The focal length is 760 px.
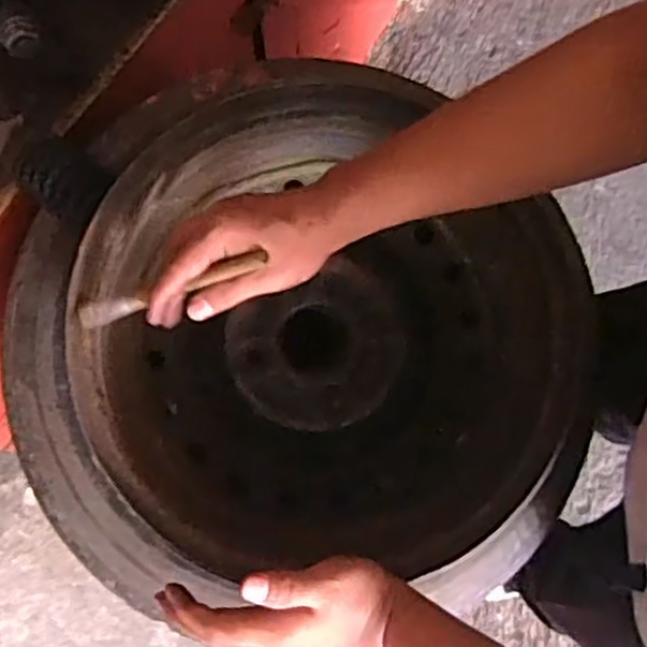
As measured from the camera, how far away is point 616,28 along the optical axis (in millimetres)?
408

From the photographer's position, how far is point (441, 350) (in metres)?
0.707

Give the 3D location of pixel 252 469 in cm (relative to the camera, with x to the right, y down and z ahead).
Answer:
(-6.2, 12.4, 66.9)

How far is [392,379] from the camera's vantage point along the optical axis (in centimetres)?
70.0

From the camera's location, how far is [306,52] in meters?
1.134

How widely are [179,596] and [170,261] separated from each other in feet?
0.718

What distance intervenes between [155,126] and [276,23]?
378 mm

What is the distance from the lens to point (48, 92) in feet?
2.473

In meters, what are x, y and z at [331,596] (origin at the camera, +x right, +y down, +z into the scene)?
(0.004, 0.165, 0.481)

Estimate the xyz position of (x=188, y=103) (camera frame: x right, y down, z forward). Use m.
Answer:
(-0.131, -0.213, 0.719)

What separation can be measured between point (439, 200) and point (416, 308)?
22.6 centimetres

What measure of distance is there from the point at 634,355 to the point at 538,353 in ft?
0.510

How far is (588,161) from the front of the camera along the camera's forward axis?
0.448 m

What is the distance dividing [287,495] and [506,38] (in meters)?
1.171

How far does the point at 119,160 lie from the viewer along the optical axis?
28.59 inches

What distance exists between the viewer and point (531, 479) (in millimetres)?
584

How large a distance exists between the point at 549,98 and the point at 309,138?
0.252 meters

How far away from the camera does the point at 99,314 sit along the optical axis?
554mm
